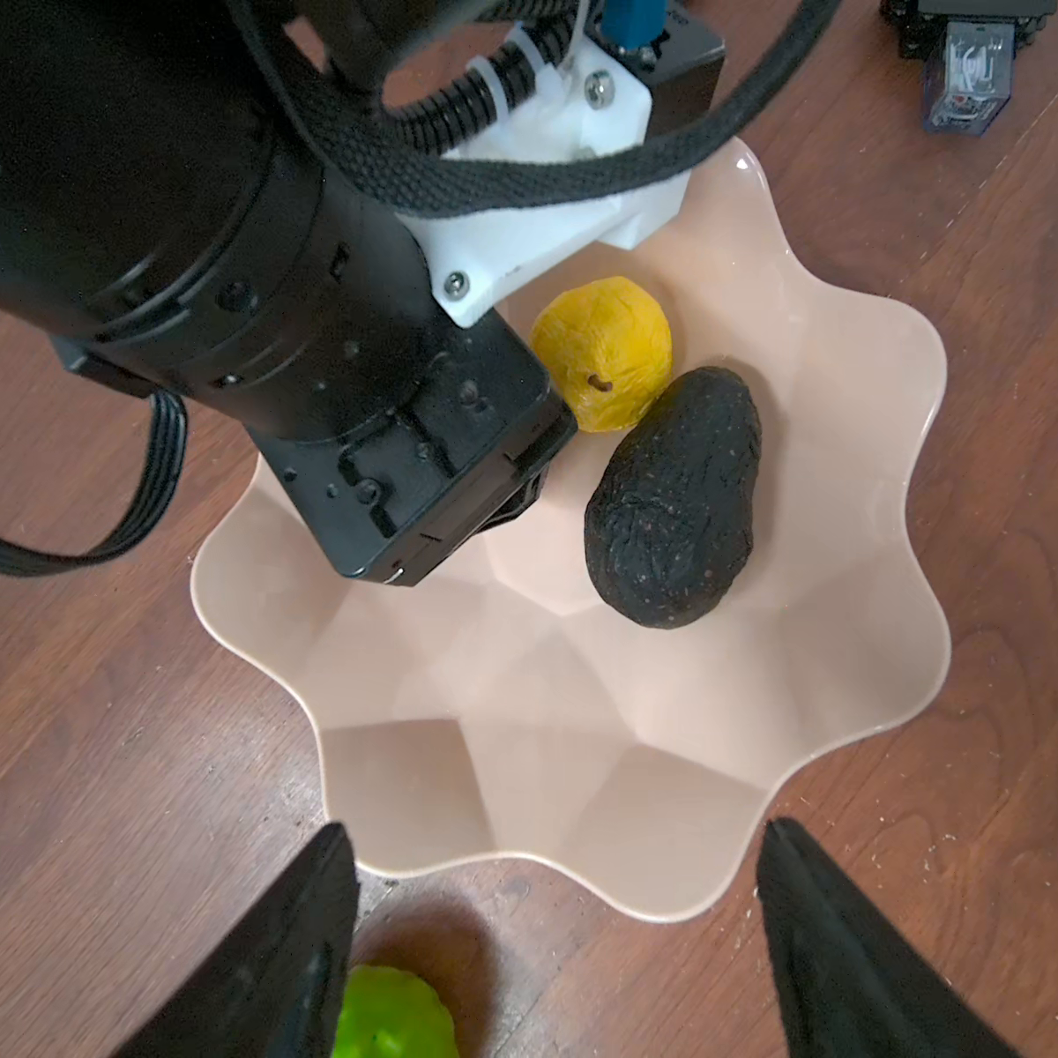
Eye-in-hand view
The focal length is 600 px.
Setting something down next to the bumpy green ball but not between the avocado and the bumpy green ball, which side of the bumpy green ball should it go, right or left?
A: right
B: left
B: left
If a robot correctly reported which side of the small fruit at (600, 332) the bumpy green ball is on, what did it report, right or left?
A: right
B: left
B: left
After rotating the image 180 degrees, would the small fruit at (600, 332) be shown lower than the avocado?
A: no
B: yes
B: yes
